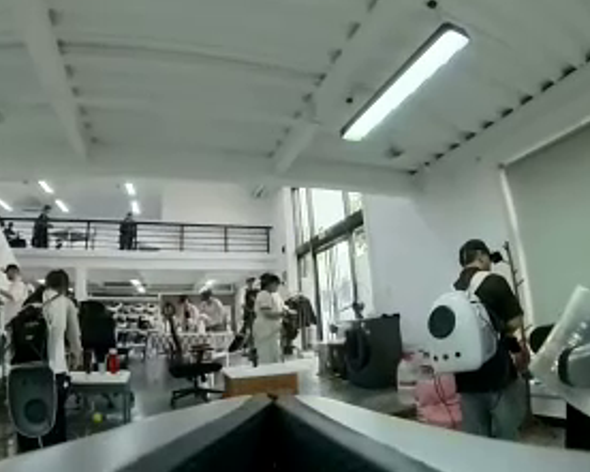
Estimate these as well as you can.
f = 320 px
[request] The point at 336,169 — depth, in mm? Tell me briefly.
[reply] The point at 336,169 appears at a camera distance of 3668 mm.
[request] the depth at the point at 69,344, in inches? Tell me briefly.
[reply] The distance from the camera to the point at 69,344 is 78.1 in.
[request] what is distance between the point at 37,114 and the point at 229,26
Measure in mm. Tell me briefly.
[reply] Between the point at 37,114 and the point at 229,26, the distance is 1849 mm.
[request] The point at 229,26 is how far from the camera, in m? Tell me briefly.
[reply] The range from the camera to the point at 229,26 is 1.739 m.
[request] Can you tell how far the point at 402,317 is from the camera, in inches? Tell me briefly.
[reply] Seen from the camera, the point at 402,317 lies at a depth of 172.5 in.
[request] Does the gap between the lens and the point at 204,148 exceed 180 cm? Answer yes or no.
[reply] yes
